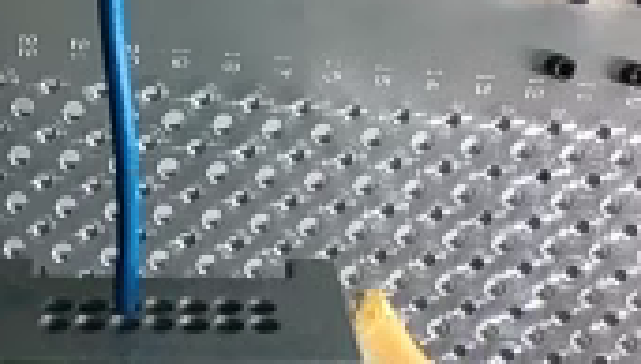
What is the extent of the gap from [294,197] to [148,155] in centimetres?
6.3

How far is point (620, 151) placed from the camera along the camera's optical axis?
0.48 m

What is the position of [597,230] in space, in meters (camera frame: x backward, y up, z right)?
(-0.487, -0.020, 0.112)

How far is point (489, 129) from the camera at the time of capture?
0.47m

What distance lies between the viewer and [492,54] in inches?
17.96

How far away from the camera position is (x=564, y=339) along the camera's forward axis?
0.50 meters

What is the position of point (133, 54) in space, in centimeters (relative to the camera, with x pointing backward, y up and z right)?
(-43.2, 5.0, -7.2)

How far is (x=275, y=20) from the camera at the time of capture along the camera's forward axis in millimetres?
438

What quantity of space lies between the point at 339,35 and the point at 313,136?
4.2 centimetres

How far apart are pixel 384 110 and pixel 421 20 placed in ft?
0.12

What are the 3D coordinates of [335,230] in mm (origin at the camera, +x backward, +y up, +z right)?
(-469, -20, 6)

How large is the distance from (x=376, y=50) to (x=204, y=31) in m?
0.07

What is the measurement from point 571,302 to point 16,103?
245 millimetres

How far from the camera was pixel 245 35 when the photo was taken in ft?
1.44

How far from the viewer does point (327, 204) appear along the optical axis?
465 mm

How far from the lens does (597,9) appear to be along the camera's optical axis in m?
0.46

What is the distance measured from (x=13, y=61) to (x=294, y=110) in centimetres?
11.3

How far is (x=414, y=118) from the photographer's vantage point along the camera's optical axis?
459 millimetres
